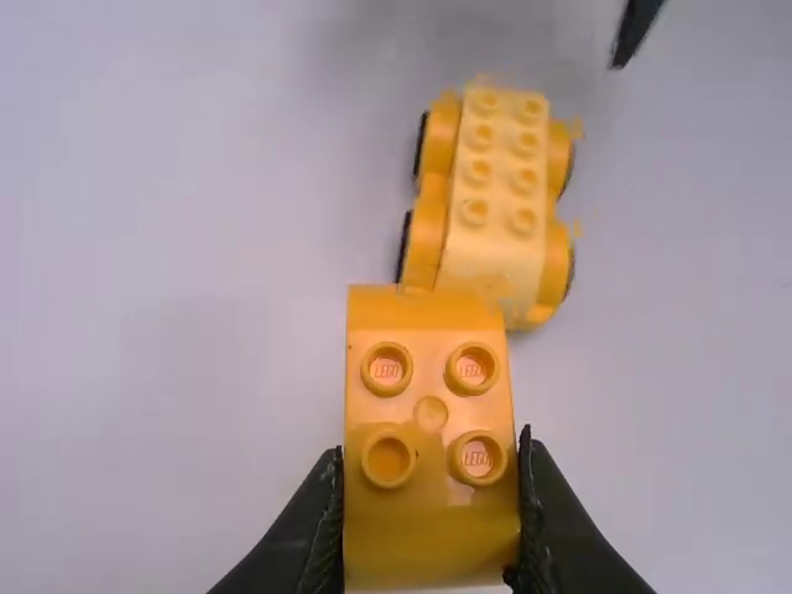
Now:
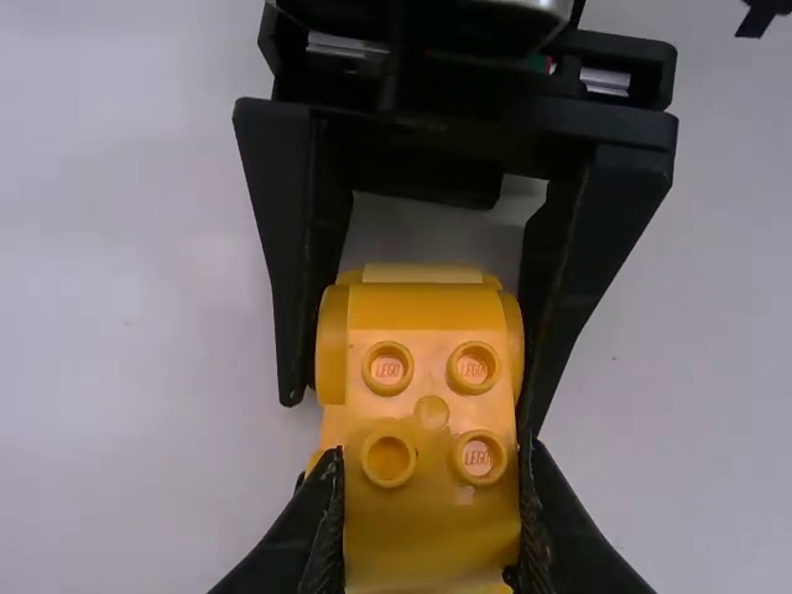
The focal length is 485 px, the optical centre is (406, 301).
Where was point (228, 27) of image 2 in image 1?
out of view
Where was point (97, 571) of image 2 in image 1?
[244, 274]
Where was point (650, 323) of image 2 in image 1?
[654, 186]
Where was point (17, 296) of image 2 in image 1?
[189, 99]
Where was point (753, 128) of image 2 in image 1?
[757, 68]
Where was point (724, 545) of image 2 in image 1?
[687, 329]
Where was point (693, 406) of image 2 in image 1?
[678, 243]
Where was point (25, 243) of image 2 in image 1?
[194, 65]
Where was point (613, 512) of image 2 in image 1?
[610, 297]
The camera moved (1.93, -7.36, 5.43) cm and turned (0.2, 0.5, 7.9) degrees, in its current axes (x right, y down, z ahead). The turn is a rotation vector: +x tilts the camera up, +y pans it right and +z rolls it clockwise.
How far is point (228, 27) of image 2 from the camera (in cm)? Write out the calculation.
Match in image 1: out of view, so can't triangulate
Depth ≈ 21.4 cm
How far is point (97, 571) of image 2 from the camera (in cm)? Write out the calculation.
Match in image 1: (244, 274)
Lens distortion: small
With the camera's turn undone = (244, 274) rotated by (-0.2, -0.5, -7.9) degrees = (237, 298)
Disparity in y = 298 − 571 = -273 px
Pixels from centre = 298 − 301 = -3 px
Depth = (focal length × move down − pixels from centre × move ahead) / disparity = (485 × (-7.36) − (-3) × 5.43) / (-273) = (-3569.6 − (-16.29)) / (-273) = -3553.31 / (-273) = 13.0 cm
